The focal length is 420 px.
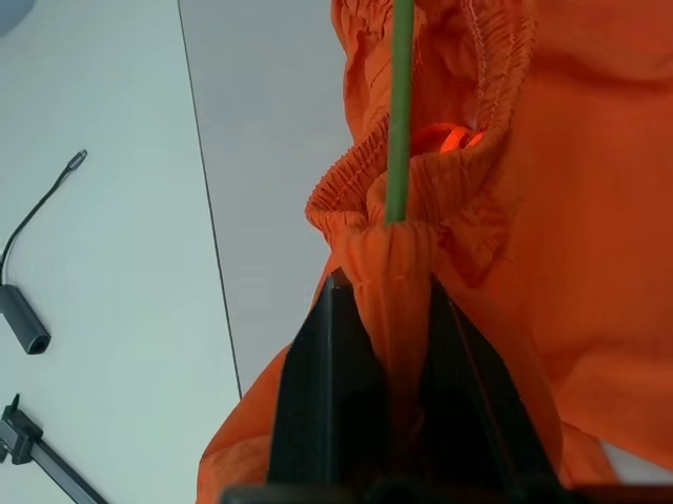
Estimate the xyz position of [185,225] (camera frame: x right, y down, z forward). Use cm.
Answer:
(-13.3, -2.4, 37.0)

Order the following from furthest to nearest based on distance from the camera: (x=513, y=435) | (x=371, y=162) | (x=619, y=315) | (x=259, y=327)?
(x=259, y=327) → (x=619, y=315) → (x=371, y=162) → (x=513, y=435)

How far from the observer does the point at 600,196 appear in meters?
0.19

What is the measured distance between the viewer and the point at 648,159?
18.3 centimetres

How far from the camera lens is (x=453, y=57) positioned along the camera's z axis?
13.6 centimetres

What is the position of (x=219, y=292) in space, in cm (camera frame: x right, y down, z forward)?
(-9.3, 3.3, 33.3)

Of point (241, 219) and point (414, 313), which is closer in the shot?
point (414, 313)

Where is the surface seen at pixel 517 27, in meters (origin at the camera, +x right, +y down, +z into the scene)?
(0.048, -0.059, 0.108)

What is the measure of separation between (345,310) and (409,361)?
0.043 feet

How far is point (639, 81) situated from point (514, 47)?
0.13 metres

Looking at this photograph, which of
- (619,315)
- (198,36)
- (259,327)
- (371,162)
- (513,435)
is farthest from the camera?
(198,36)

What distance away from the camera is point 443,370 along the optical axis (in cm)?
6.4

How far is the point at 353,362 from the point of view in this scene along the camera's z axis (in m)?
0.06

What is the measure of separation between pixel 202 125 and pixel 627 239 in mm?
340

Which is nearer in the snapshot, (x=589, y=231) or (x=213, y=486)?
(x=213, y=486)

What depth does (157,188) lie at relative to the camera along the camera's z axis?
40.3 centimetres

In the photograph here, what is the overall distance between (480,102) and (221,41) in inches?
14.32

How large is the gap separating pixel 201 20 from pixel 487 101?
16.20 inches

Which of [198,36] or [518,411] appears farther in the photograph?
[198,36]

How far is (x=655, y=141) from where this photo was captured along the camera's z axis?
184 millimetres

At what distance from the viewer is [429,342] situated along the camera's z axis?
0.220 ft

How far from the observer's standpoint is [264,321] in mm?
287

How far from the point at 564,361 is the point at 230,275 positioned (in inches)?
8.82
